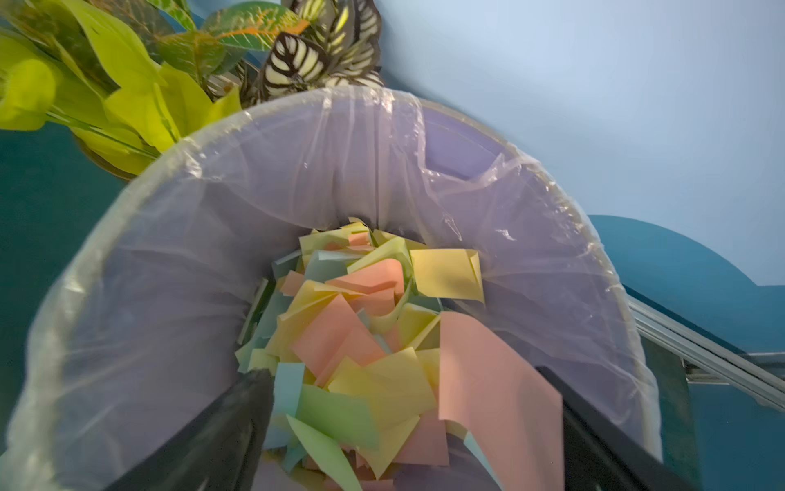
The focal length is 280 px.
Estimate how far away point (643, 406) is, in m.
0.125
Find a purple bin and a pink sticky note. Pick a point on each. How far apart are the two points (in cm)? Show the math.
Purple bin: at (320, 157), depth ≈ 18.0 cm
Pink sticky note: at (328, 329), depth ≈ 21.0 cm
Offset across the image ≈ 11.5 cm
Depth offset = 21.0 − 18.0 = 3.0 cm
Straight-line distance = √(offset across the image² + depth offset²) = √(11.5² + 3.0²) = 11.9 cm
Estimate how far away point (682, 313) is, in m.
0.419
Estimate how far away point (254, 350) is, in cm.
20.3
